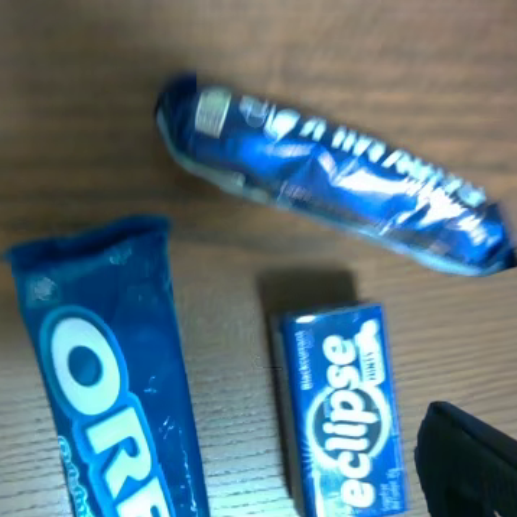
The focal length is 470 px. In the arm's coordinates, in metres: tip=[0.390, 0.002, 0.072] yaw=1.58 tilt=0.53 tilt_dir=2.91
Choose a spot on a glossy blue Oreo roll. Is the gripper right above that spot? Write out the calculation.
Glossy blue Oreo roll: pixel (91, 276)
Where the gripper would land: (172, 377)
Error right in the picture ≈ -0.025 m
Error up in the picture ≈ 0.031 m
Picture right, in the arm's axes = (cos(yaw), sin(yaw)) = (cos(1.58), sin(1.58)) = (-0.009, 1.000)
Picture up, in the arm's axes = (-sin(yaw), cos(yaw)) = (-1.000, -0.009)
Move = error right × picture right + error up × picture up = -0.025 × (-0.009, 1.000) + 0.031 × (-1.000, -0.009) = (-0.031, -0.025) m
Goal = tip + move = (0.390, 0.002) + (-0.031, -0.025) = (0.359, -0.023) m
Length of the move = √((-0.031)² + (-0.025)²) = 0.040 m
Lined up (within 0.02 m)? 0.040 ≥ 0.02, so no
